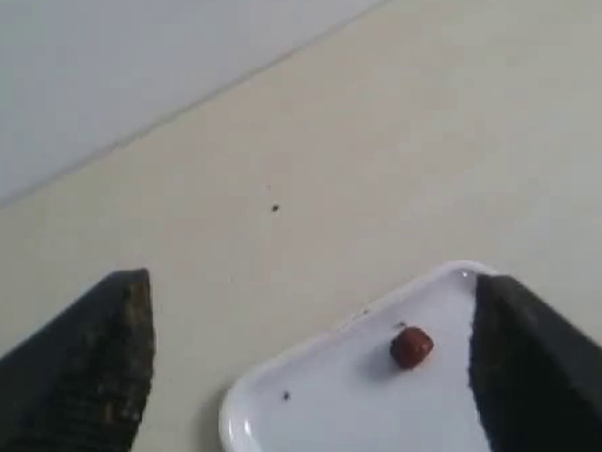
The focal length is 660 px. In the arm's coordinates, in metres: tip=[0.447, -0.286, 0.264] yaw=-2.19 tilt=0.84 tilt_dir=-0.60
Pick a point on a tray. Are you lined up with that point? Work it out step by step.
Tray: at (341, 443)
Going straight down, the gripper lands at: (327, 436)
Gap right in the picture ~ 0.008 m
Gap up in the picture ~ -0.004 m
Picture right, in the arm's axes = (cos(yaw), sin(yaw)) = (cos(-2.19), sin(-2.19)) = (-0.580, -0.814)
Picture up, in the arm's axes = (-sin(yaw), cos(yaw)) = (0.814, -0.580)
Move = gap right * picture right + gap up * picture up = 0.008 * (-0.580, -0.814) + (-0.004) * (0.814, -0.580) = (-0.008, -0.004) m
Goal = tip + move = (0.447, -0.286) + (-0.008, -0.004) = (0.439, -0.290) m
Length of the move = sqrt((-0.008)**2 + (-0.004)**2) = 0.009 m
Lined up (within 0.02 m)? 0.009 < 0.02, so yes
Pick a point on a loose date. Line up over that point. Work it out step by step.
Loose date: at (410, 348)
Going straight down, the gripper lands at: (327, 436)
Gap right in the picture ~ 0.048 m
Gap up in the picture ~ 0.044 m
Picture right, in the arm's axes = (cos(yaw), sin(yaw)) = (cos(-2.19), sin(-2.19)) = (-0.580, -0.814)
Picture up, in the arm's axes = (-sin(yaw), cos(yaw)) = (0.814, -0.580)
Move = gap right * picture right + gap up * picture up = 0.048 * (-0.580, -0.814) + 0.044 * (0.814, -0.580) = (0.008, -0.065) m
Goal = tip + move = (0.447, -0.286) + (0.008, -0.065) = (0.455, -0.351) m
Length of the move = sqrt(0.008**2 + (-0.065)**2) = 0.065 m
Already lined up (within 0.02 m)? 0.065 >= 0.02, so no
